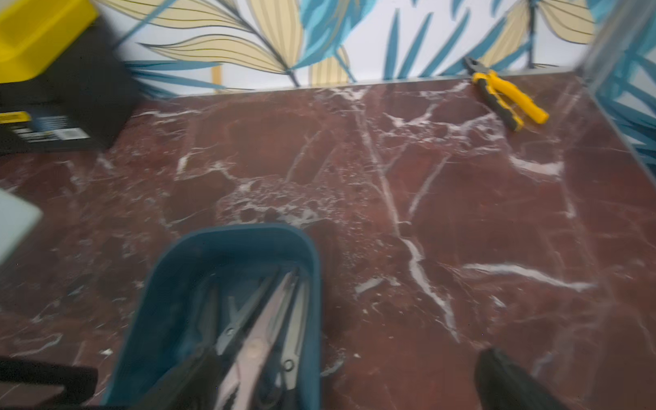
**Let me know the depth of the spot at pixel 644,55.**
37.7 centimeters.

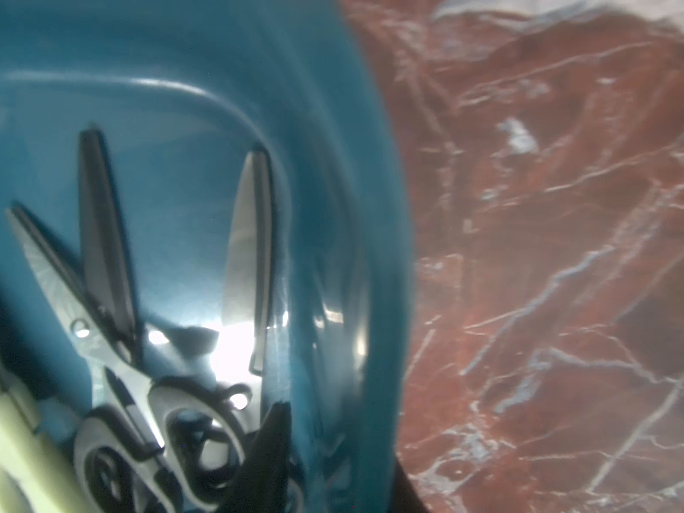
**Let me know the depth of the spot at pixel 2,367.**
9.1 centimeters.

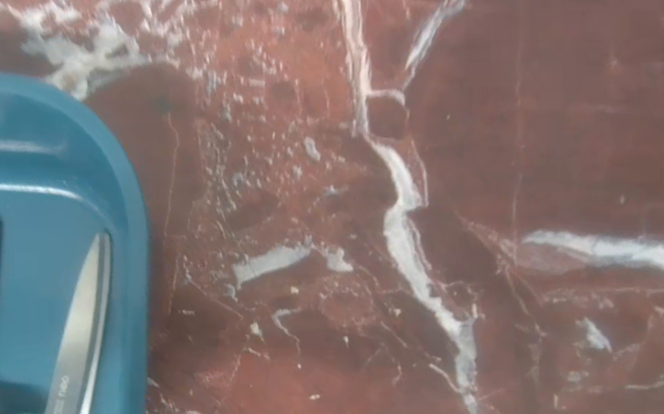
**Let me know the depth of the spot at pixel 136,348.**
13.0 centimeters.

